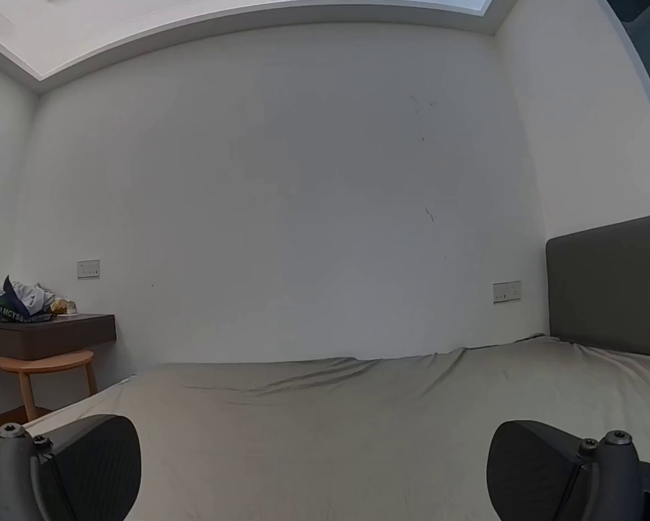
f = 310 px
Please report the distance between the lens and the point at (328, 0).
138 cm
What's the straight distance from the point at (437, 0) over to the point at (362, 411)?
226 cm
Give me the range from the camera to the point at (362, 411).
80 cm
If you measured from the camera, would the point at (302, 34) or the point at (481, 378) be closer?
the point at (481, 378)
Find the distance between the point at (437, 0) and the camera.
146 cm
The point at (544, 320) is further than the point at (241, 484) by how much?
92 cm
